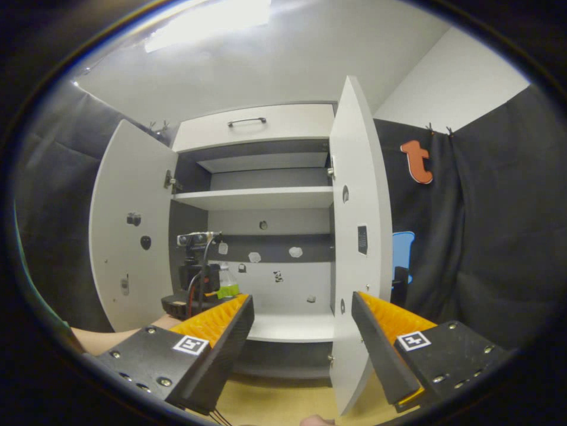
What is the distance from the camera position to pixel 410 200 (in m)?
0.75

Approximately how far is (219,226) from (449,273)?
118.0 cm

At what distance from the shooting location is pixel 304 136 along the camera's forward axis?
1.537 feet

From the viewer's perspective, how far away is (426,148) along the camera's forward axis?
0.79 m

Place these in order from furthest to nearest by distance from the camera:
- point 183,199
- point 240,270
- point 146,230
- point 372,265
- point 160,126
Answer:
1. point 160,126
2. point 240,270
3. point 183,199
4. point 146,230
5. point 372,265

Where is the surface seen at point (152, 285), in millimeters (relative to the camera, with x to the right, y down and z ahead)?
(-332, 199, 359)

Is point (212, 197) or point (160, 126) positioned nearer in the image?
point (212, 197)

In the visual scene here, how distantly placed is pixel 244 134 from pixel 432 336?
0.57 metres

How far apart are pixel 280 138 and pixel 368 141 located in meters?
0.33

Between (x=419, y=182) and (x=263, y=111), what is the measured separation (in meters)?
0.80

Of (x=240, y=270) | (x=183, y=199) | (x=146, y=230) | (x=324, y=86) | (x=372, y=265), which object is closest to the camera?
(x=372, y=265)

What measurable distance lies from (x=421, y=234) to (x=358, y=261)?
734 millimetres

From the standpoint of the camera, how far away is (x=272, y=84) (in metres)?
1.67

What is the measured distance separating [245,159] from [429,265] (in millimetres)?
990

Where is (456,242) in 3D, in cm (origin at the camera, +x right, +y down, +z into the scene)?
(92.0, 17.7, 69.1)

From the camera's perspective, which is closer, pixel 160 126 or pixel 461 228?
pixel 461 228

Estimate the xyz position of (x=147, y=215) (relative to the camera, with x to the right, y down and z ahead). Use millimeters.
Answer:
(-331, 3, 375)

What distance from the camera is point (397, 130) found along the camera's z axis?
824 millimetres

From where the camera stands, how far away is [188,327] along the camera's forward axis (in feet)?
0.28

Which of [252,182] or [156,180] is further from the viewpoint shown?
[252,182]

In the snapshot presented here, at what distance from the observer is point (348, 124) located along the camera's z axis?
0.27m

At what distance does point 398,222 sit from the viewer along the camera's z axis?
74.8cm

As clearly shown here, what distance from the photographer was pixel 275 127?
19.08 inches
